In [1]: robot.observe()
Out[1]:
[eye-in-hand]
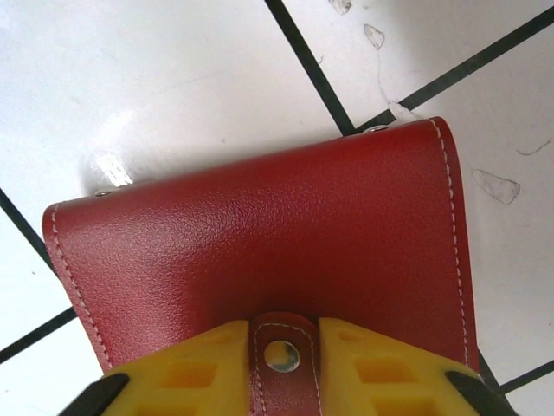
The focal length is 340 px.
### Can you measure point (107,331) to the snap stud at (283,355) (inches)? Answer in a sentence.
The straight-line distance between point (107,331) and the snap stud at (283,355) is 1.9 in.

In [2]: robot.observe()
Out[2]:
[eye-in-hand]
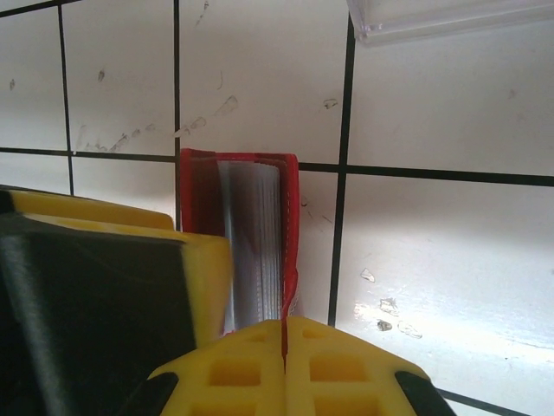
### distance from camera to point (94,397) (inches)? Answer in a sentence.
In this image, the depth of point (94,397) is roughly 3.0 in.

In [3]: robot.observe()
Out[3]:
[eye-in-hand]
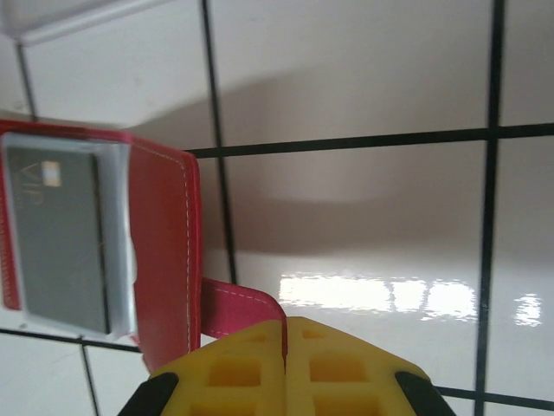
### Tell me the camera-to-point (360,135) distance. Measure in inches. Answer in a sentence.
The distance between the lens and point (360,135) is 4.9 in.

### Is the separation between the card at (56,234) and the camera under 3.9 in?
no

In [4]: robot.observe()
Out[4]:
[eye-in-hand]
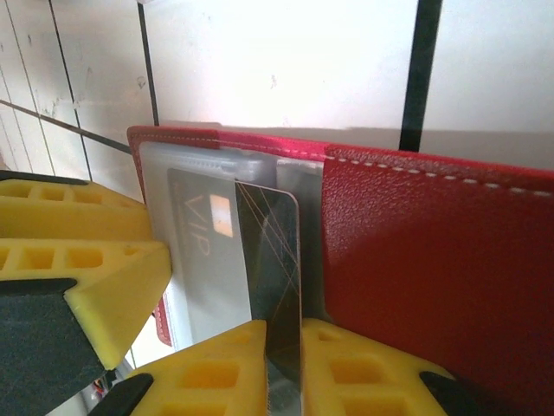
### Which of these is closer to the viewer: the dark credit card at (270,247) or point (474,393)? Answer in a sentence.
In the depth comparison of the dark credit card at (270,247) and point (474,393), the closer one is point (474,393).

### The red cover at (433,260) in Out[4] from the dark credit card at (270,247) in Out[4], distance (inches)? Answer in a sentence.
The actual distance between the red cover at (433,260) in Out[4] and the dark credit card at (270,247) in Out[4] is close to 1.5 in.

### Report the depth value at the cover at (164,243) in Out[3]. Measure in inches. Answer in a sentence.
The camera is separated from the cover at (164,243) in Out[3] by 5.3 in.

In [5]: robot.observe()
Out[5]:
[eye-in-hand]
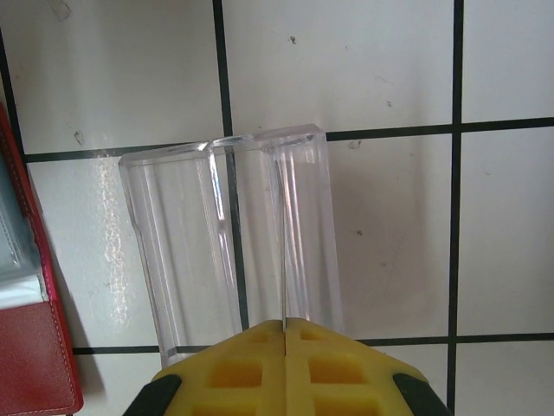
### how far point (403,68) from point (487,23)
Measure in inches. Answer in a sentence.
Point (403,68) and point (487,23) are 1.5 in apart.

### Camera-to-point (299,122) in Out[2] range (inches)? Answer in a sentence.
The range from the camera to point (299,122) in Out[2] is 6.6 in.

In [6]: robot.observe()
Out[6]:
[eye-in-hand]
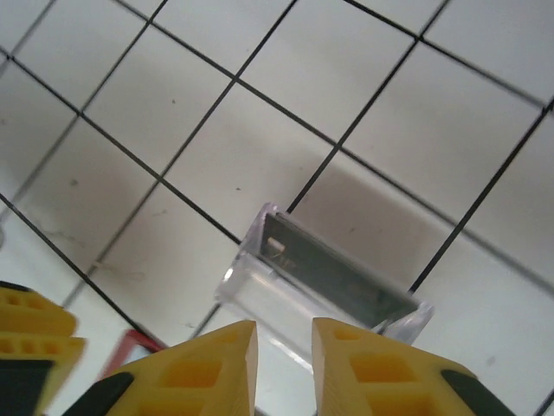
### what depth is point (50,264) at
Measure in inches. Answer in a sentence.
Point (50,264) appears at a camera distance of 11.0 in.

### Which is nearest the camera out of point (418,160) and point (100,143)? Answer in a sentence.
Looking at point (418,160) and point (100,143), the camera sits closer to point (418,160).

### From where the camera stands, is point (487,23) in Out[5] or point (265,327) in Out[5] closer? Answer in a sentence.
Of point (487,23) in Out[5] and point (265,327) in Out[5], the camera is closer to point (265,327) in Out[5].

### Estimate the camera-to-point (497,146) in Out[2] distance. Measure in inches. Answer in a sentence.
Along the camera's viewing axis, point (497,146) in Out[2] is 5.3 in out.

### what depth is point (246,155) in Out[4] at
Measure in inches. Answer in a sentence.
The distance from the camera to point (246,155) in Out[4] is 3.4 in.

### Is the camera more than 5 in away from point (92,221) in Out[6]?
yes

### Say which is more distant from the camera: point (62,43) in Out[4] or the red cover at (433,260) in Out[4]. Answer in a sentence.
Of point (62,43) in Out[4] and the red cover at (433,260) in Out[4], the more distant from the viewpoint is point (62,43) in Out[4].

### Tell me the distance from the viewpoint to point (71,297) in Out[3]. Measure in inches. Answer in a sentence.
Seen from the camera, point (71,297) in Out[3] lies at a depth of 6.4 in.

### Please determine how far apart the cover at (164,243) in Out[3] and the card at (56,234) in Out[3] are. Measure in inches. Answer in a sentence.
The estimated distance from the card at (56,234) in Out[3] to the cover at (164,243) in Out[3] is 2.5 in.

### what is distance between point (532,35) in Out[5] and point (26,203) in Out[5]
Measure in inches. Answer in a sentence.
Between point (532,35) in Out[5] and point (26,203) in Out[5], the distance is 9.2 in.

